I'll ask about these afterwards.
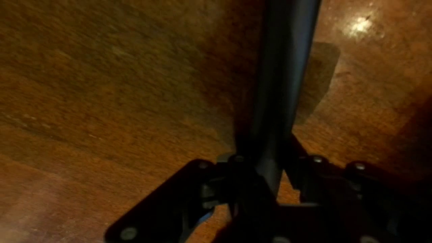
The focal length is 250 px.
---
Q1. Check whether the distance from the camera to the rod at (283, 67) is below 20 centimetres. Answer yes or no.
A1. Yes.

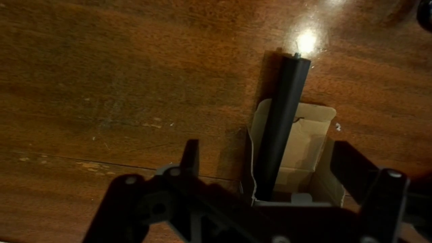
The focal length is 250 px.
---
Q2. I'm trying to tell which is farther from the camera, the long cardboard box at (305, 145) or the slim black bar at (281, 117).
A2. The long cardboard box.

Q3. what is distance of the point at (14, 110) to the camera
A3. 25.5 centimetres.

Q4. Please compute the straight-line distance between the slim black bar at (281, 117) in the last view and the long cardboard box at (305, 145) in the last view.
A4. 6.9 centimetres.

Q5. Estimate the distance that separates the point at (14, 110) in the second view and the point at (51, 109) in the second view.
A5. 3.8 centimetres.

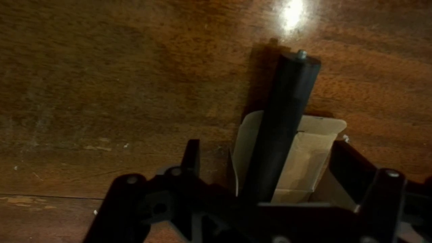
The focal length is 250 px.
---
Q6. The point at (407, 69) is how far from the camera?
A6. 19.0 centimetres.

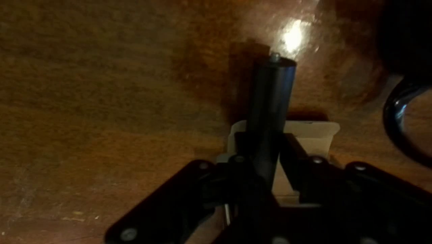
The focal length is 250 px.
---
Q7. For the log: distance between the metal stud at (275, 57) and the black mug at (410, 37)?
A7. 7.8 centimetres.

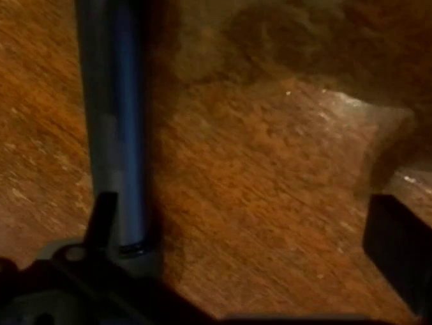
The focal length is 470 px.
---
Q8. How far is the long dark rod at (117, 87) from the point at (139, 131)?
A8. 2.2 centimetres.

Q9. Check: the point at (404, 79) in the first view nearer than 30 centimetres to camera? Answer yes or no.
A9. Yes.

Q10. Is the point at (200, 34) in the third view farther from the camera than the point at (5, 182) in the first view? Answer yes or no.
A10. No.

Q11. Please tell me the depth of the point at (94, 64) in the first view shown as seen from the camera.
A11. 15.4 centimetres.

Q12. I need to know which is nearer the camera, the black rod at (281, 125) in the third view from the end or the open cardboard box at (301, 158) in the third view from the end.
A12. The black rod.

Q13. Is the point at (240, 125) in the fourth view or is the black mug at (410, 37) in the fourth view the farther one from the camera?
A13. The point at (240, 125) in the fourth view.

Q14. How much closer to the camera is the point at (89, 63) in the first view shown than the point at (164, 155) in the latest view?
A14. 4.9 centimetres.

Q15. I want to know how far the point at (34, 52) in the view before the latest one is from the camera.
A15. 15.7 centimetres.

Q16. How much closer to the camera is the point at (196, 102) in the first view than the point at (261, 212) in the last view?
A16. 3.7 centimetres.

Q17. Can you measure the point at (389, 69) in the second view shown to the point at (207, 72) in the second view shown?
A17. 18.6 centimetres.

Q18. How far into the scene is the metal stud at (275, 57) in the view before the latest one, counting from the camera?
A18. 14.5 centimetres.

